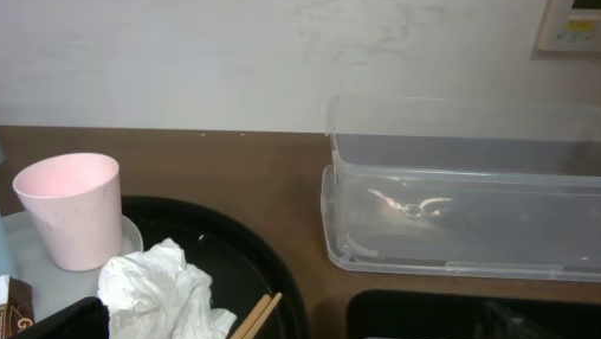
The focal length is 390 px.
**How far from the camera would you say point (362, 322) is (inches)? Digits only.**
10.7

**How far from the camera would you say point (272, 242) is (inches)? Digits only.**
15.0

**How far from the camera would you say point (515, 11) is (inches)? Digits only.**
21.4

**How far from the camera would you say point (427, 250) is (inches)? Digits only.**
13.7

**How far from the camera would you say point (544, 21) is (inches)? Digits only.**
21.4

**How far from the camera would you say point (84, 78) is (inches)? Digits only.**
23.3

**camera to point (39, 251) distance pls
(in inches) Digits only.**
13.6

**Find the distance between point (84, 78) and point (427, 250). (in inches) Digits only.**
22.0

